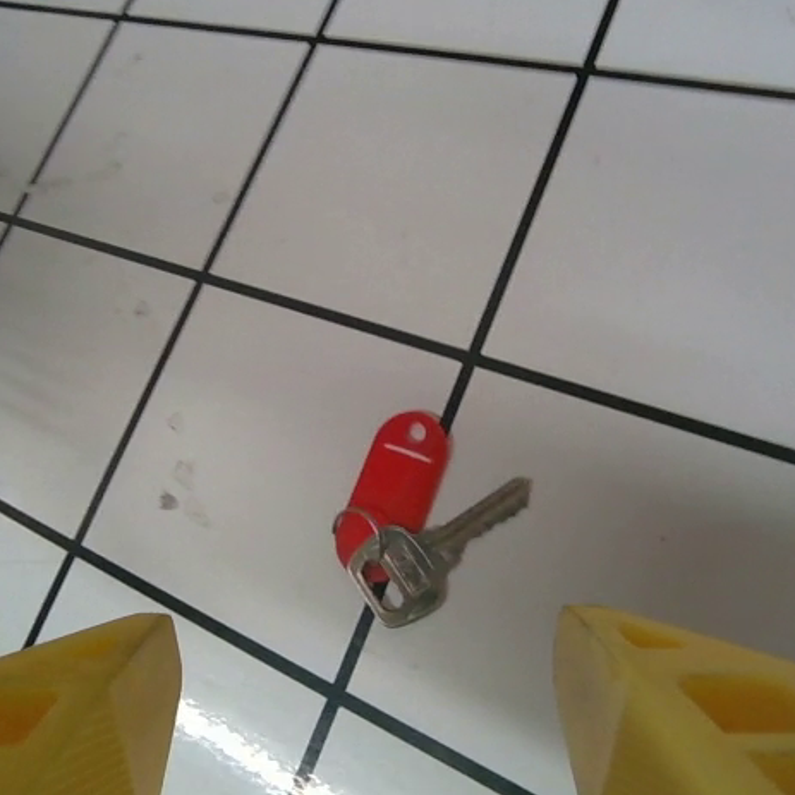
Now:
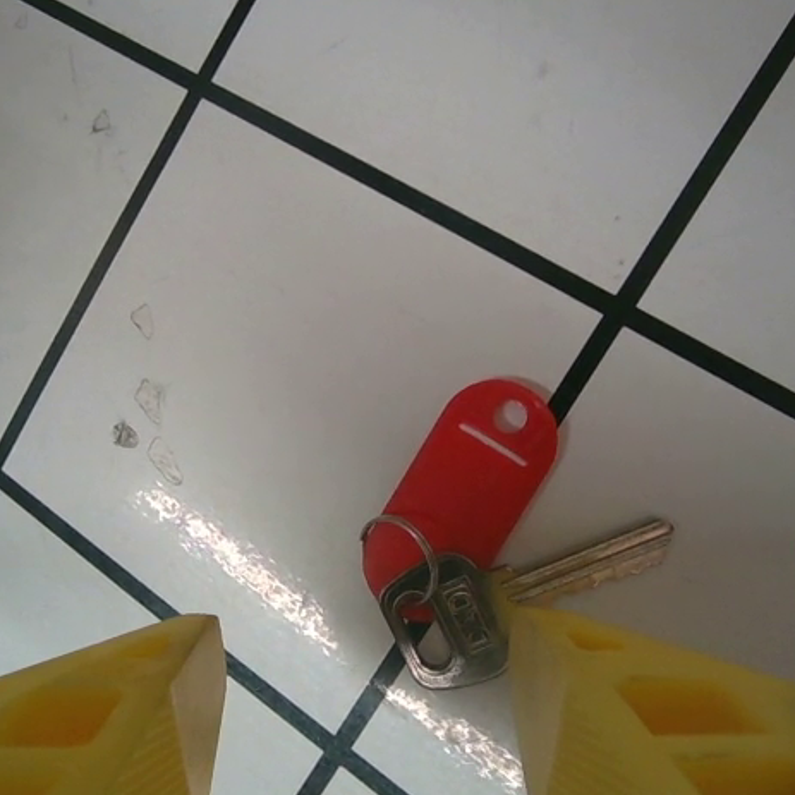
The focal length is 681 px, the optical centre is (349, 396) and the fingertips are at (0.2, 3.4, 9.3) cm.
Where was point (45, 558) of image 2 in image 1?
[115, 602]
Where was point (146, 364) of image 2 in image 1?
[180, 451]
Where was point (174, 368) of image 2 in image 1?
[199, 450]
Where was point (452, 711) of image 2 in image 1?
[411, 644]
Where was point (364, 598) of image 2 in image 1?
[340, 574]
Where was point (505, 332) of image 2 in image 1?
[406, 384]
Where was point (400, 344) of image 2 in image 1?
[343, 403]
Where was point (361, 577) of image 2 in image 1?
[335, 558]
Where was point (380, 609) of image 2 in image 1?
[350, 577]
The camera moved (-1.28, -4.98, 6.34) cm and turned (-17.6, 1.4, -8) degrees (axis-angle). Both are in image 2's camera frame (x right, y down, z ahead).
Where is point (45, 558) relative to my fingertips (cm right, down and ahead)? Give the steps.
Same point in image 1: (115, 602)
Lens distortion: small
With the camera's turn undone = (115, 602) rotated by (17.6, -1.4, 8) degrees = (94, 354)
Shift in y = 354 − 558 = -204 px
Pixels from centre = 354 − 396 = -42 px
Depth = (focal length × move down − pixels from centre × move ahead) / shift = (681 × (-4.98) − (-42) × 6.34) / (-204) = (-3391.38 − (-266.28)) / (-204) = -3125.1 / (-204) = 15.3 cm
Right of the camera = (x − centre x) × depth / focal length = (45 − 349) × 15.3 / 681 = -6.8 cm
Down from the camera = (y − centre y) × depth / focal length = (558 − 396) × 15.3 / 681 = 3.6 cm
From the fingertips = (right, down, depth) − fingertips = (-6.8, 3.6, 15.3) − (0.2, 3.4, 9.3) = (-7.0, 0.2, 6.0) cm
Between the fingers? no
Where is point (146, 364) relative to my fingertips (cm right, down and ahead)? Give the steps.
Same point in image 1: (180, 451)
Lens distortion: small
With the camera's turn undone = (180, 451) rotated by (17.6, -1.4, 8) degrees = (166, 213)
Shift in y = 213 − 364 = -151 px
Pixels from centre = 213 − 396 = -183 px
Depth = (focal length × move down − pixels from centre × move ahead) / shift = (681 × (-4.98) − (-183) × 6.34) / (-151) = (-3391.38 − (-1160.22)) / (-151) = -2231.16 / (-151) = 14.8 cm
Right of the camera = (x − centre x) × depth / focal length = (146 − 349) × 14.8 / 681 = -4.4 cm
Down from the camera = (y − centre y) × depth / focal length = (364 − 396) × 14.8 / 681 = -0.7 cm
From the fingertips = (right, down, depth) − fingertips = (-4.4, -0.7, 14.8) − (0.2, 3.4, 9.3) = (-4.6, -4.1, 5.5) cm
Between the fingers? no
